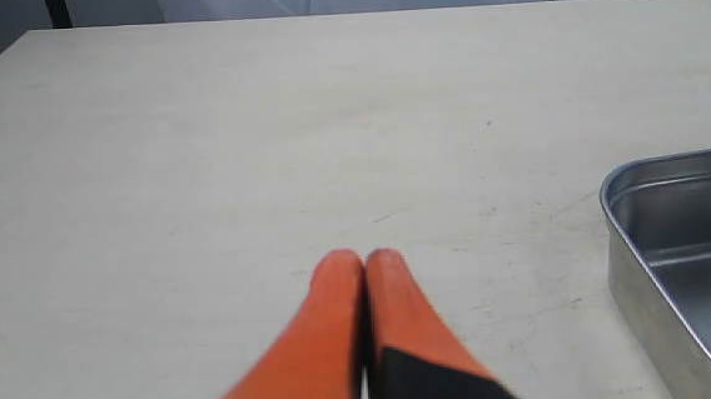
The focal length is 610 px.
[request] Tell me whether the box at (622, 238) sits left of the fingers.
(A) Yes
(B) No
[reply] (B)
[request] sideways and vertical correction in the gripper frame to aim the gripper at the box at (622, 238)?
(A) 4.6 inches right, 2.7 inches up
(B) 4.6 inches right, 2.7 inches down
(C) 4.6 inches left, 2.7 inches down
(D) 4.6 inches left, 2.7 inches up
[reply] (B)
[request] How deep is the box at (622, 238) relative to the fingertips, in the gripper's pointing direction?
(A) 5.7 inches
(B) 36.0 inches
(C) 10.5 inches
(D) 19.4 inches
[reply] (A)
